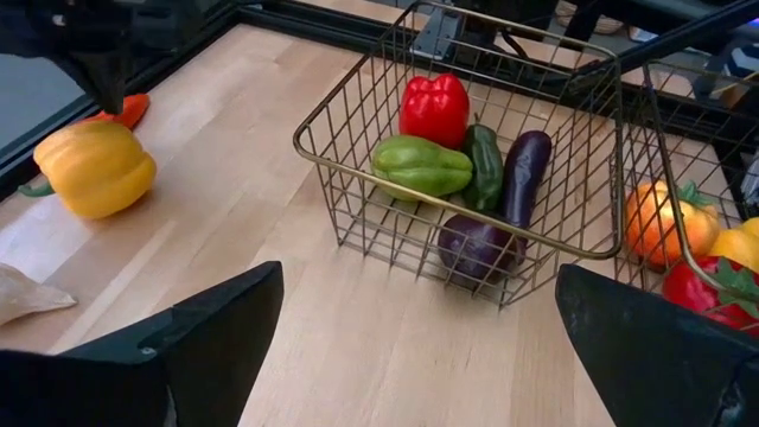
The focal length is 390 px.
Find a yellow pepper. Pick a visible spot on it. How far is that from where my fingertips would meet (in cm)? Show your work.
Where the fingertips would meet: at (418, 284), depth ≈ 11.0 cm
Yellow pepper: at (96, 164), depth ≈ 30.6 cm
Forward = object depth − fingertip depth = 30.6 − 11.0 = 19.6 cm
Right of the fingertips ≈ -24.1 cm
Down from the fingertips ≈ -6.2 cm
Distance = √(forward² + right² + down²) = √(19.6² + (-24.1)² + (-6.2)²) = 31.7 cm
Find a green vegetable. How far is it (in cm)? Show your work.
Pixel: (422, 166)
Edges: (375, 148), (468, 182)
Size in pixels = √((468 − 375)² + (182 − 148)²) = 99 px
Real size ≈ 9.5 cm
Distance from the camera = focal length × real size / size in pixels = 390 × 9.5 / 99 = 37.4 cm
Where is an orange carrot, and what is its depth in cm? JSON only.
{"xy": [135, 101], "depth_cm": 42.6}
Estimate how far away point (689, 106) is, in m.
0.525
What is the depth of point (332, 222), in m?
0.344
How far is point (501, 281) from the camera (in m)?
0.324
